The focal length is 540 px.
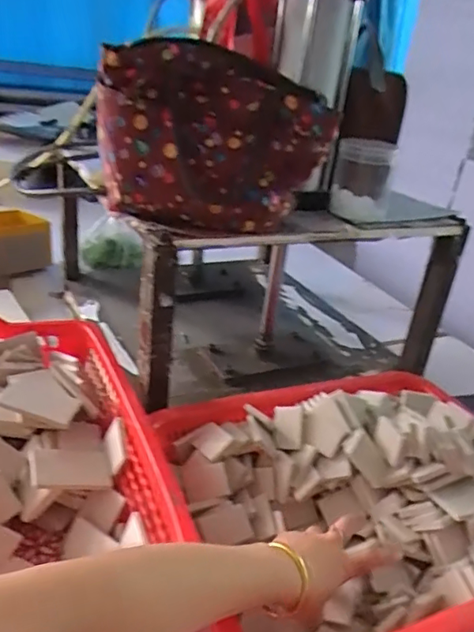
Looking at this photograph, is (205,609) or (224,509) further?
(224,509)

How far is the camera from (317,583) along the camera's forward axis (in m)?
0.486

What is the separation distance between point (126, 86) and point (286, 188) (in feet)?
0.710

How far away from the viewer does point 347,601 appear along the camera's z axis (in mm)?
534

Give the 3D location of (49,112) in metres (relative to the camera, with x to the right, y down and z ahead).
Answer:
(-0.804, -0.873, 2.312)

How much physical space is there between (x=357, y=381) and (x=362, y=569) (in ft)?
1.015

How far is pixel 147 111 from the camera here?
0.589 meters

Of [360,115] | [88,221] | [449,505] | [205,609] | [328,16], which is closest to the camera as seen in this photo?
[205,609]

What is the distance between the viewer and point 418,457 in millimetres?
611

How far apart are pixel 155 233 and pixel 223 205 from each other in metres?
0.087

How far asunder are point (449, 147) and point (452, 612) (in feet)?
3.488

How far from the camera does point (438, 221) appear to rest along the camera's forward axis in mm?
783

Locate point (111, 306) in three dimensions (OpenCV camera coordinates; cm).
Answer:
(-24.6, -1.9, 105.6)

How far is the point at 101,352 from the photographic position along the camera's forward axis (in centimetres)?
75.8

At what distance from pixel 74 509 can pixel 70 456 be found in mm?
64

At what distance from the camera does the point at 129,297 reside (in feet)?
3.651

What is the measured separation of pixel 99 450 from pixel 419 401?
43.9 cm

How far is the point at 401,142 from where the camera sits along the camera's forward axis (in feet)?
3.881

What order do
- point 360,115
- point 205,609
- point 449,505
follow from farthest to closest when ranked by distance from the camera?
1. point 360,115
2. point 449,505
3. point 205,609

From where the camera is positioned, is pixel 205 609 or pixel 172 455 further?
pixel 172 455

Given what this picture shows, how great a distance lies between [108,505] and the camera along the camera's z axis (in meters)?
0.628

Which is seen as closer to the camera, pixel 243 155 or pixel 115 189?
pixel 243 155

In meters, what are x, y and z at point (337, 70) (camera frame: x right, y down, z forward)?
(0.129, -0.314, 0.692)
